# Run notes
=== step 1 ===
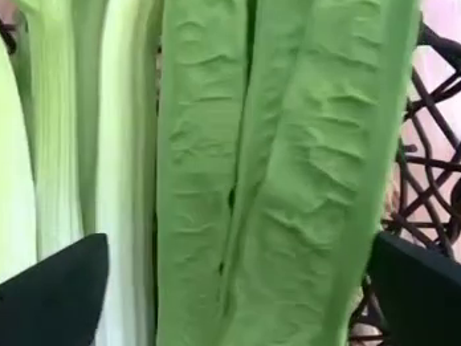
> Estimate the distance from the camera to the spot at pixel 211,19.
about 0.112 m
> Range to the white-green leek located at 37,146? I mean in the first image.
about 0.121 m
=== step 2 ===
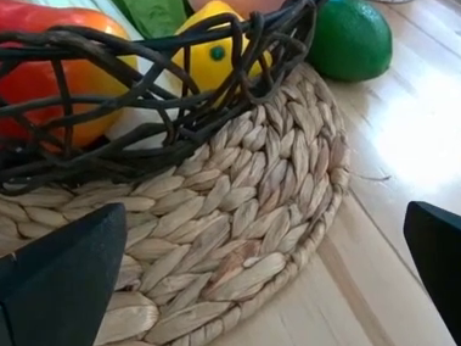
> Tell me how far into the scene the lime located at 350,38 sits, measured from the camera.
about 0.295 m
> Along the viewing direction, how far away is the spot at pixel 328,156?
about 0.248 m
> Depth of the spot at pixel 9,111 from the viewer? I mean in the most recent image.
about 0.124 m
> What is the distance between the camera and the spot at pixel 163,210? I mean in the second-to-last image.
about 0.120 m
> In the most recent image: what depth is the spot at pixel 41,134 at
about 0.137 m
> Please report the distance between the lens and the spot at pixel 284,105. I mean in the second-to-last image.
about 0.105 m
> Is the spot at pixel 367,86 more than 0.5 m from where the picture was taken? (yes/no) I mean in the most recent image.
no
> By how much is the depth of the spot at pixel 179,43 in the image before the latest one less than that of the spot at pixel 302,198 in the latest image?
0.107 m
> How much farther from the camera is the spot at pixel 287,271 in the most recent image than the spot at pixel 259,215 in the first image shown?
0.085 m
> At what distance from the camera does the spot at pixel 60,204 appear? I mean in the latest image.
about 0.200 m
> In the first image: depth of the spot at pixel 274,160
about 0.106 m
